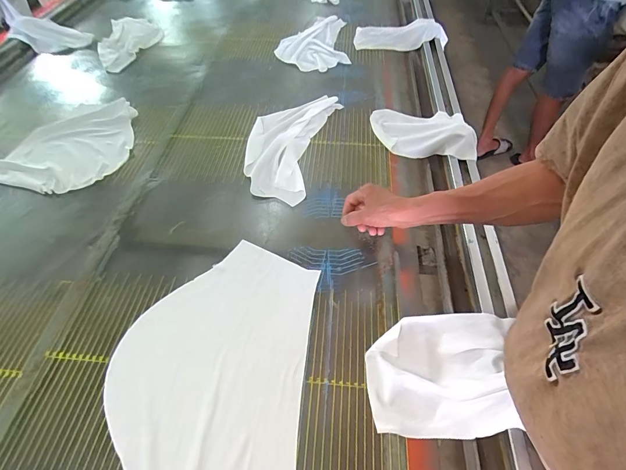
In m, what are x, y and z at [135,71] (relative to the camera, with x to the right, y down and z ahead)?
(-0.491, -0.454, 0.898)

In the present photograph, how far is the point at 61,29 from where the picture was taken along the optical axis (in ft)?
3.20

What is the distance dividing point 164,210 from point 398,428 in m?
0.52

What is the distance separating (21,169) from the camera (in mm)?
673

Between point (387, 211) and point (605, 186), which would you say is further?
point (387, 211)

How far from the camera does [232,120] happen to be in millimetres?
771

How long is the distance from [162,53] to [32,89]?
37.4 cm

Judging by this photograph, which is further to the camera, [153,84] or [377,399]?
[153,84]

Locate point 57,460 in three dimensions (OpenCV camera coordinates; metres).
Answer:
(-0.303, 0.268, 0.386)

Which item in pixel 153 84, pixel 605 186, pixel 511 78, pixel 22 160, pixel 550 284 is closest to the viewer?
pixel 605 186

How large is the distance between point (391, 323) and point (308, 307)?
0.411 feet

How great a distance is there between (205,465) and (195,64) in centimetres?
96.8

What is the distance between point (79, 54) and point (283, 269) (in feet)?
3.19

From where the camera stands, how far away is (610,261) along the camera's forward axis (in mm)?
214

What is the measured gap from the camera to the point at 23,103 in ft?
3.07

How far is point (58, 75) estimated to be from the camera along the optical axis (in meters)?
1.06

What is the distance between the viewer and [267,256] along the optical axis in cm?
54.6

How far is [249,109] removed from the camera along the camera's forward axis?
0.79 meters

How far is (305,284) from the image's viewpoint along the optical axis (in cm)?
51.7

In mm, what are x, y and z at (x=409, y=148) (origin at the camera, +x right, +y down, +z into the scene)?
(208, -186, 696)

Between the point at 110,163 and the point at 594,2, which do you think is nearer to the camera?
the point at 110,163

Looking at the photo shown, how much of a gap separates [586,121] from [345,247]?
351 mm

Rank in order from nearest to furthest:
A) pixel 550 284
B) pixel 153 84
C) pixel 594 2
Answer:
pixel 550 284
pixel 153 84
pixel 594 2
